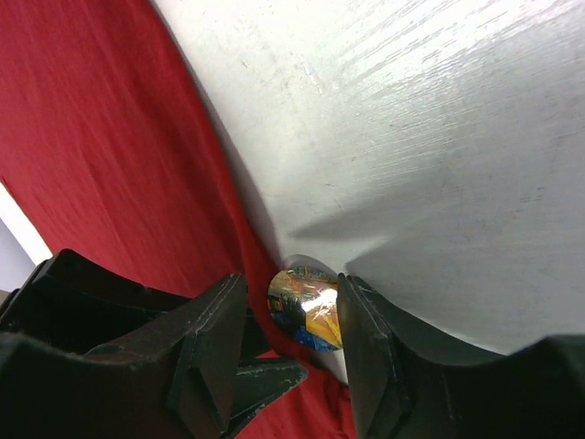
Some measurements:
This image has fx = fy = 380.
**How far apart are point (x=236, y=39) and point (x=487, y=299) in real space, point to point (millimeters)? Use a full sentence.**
Measured in 3D, the distance from point (x=236, y=39) to point (x=487, y=299) is 118 millimeters.

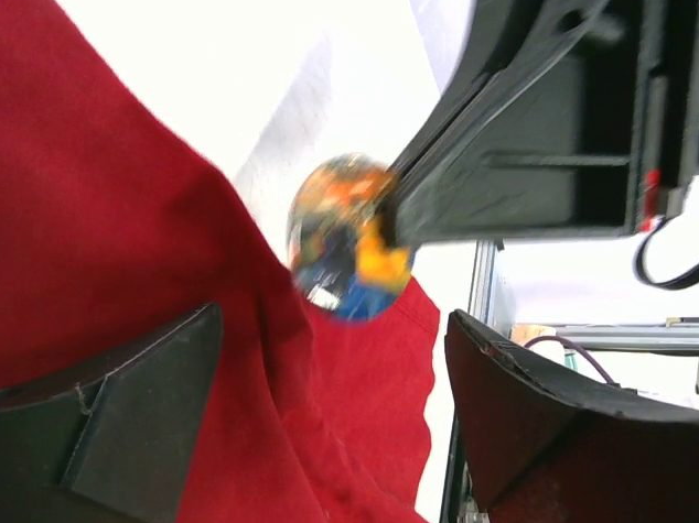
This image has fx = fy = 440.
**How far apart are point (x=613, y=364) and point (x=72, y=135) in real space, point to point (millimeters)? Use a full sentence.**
Measured in 3D, the distance from point (x=613, y=364) to point (x=72, y=135) is 775 millimeters.

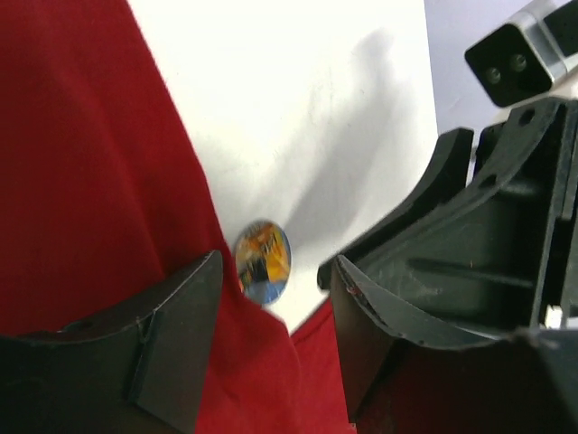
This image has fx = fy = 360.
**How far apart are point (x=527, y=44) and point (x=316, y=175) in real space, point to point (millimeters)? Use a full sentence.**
Measured in 3D, the distance from point (x=527, y=44) to point (x=316, y=175) is 125 millimeters.

